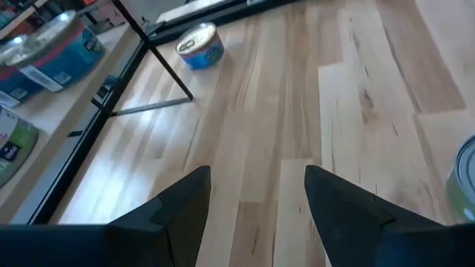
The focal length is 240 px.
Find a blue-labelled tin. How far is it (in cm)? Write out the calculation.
Location: (200, 49)
Endpoints: (181, 56), (219, 37)
Size in pixels = √((219 − 181)² + (56 − 37)²) = 42 px
Real size ≈ 7.5 cm
Depth = focal length × real size ÷ size in pixels = 240 × 7.5 ÷ 42 = 42.9 cm
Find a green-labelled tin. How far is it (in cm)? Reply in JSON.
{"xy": [18, 133], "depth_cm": 19.7}
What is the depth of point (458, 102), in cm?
22.9
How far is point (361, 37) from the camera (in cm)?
33.2
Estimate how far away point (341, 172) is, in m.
0.235
